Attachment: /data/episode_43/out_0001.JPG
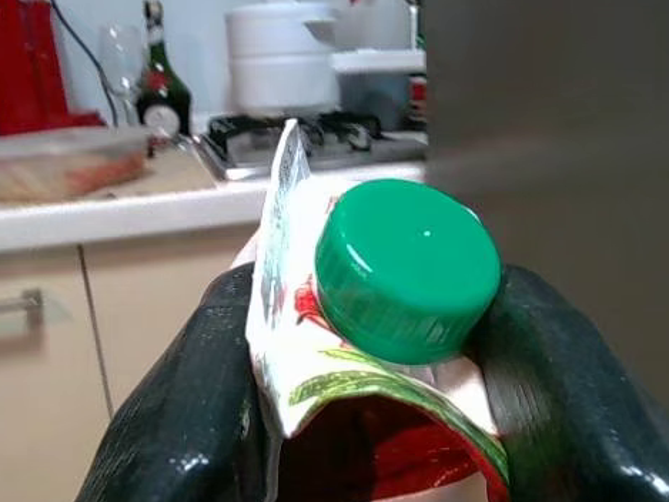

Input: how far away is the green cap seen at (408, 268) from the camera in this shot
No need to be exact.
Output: Its depth is about 3 inches.
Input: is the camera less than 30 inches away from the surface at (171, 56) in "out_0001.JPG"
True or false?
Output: False
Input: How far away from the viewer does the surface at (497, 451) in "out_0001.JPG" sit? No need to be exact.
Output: The camera is 3 inches from the surface at (497, 451) in "out_0001.JPG".
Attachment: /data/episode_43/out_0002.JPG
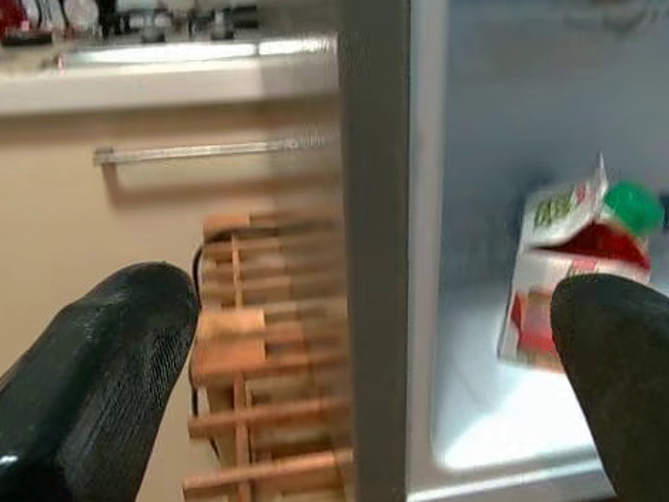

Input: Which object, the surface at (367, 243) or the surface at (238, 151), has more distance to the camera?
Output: The surface at (238, 151), it's more distant.
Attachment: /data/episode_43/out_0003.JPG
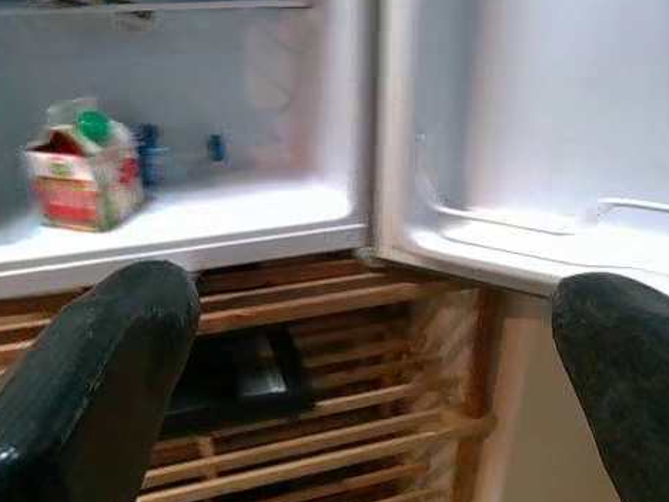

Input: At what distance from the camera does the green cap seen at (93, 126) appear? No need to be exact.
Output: Maybe 20 inches.
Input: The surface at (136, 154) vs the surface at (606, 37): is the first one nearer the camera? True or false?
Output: False
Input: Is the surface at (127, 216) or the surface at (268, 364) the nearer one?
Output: The nearer one is the surface at (127, 216).
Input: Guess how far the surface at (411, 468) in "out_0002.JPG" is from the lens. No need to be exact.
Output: Close to 10 inches.
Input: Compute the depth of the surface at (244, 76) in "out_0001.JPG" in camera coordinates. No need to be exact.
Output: 37 inches, roughly.
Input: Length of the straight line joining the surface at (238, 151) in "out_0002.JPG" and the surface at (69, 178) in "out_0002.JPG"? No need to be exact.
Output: ~7 inches
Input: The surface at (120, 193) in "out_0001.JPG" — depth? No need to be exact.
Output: Maybe 24 inches.
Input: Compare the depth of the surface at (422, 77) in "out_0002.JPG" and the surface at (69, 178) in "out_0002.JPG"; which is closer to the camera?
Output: The surface at (422, 77) in "out_0002.JPG", it seems.
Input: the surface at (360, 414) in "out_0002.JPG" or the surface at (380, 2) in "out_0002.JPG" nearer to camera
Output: Going with the surface at (380, 2) in "out_0002.JPG".
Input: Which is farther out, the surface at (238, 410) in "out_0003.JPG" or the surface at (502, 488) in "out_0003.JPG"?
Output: The more distant is the surface at (502, 488) in "out_0003.JPG".
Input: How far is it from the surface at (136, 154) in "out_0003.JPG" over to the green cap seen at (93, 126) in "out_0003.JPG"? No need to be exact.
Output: About 2 inches, straight-line.
